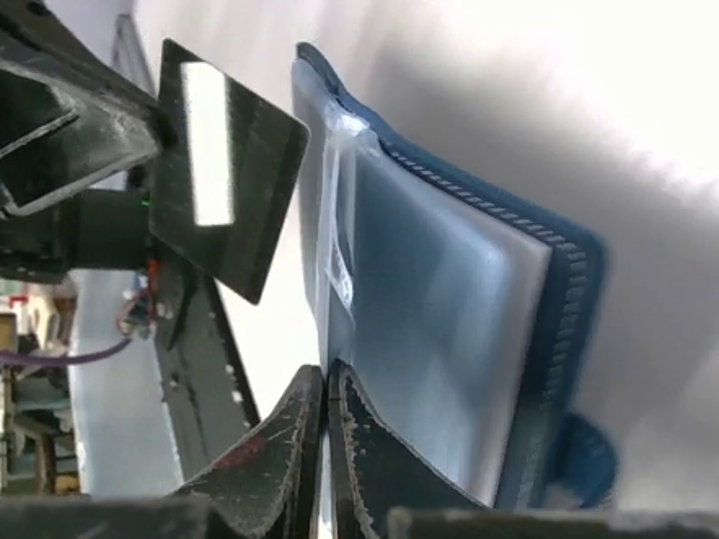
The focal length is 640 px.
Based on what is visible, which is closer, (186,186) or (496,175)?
(496,175)

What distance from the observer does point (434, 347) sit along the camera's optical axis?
145mm

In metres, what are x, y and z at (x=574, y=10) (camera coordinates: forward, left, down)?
(0.159, -0.053, -0.063)

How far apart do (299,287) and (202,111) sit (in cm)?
10.8

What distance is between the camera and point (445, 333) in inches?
5.51

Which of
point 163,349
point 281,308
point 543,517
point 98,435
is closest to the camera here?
point 543,517

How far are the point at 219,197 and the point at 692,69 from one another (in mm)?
140

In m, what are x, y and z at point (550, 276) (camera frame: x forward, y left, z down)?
(0.121, -0.036, 0.001)

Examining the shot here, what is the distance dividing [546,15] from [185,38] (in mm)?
361

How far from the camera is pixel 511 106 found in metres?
0.18

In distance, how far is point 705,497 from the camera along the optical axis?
12.6 cm

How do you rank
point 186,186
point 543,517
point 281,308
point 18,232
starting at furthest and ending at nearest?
1. point 18,232
2. point 281,308
3. point 186,186
4. point 543,517

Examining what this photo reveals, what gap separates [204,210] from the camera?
21.7 cm

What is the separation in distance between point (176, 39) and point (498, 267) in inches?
16.96

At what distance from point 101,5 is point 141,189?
272 mm

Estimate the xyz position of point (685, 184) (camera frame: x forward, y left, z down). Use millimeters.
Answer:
(133, -67, -17)

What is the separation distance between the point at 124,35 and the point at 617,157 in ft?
2.11

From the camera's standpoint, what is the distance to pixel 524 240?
0.404 ft

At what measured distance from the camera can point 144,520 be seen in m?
0.03

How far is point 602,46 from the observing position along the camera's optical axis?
15.2 cm

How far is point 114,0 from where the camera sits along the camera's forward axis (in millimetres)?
672

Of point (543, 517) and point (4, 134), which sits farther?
point (4, 134)

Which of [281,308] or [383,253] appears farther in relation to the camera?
[281,308]
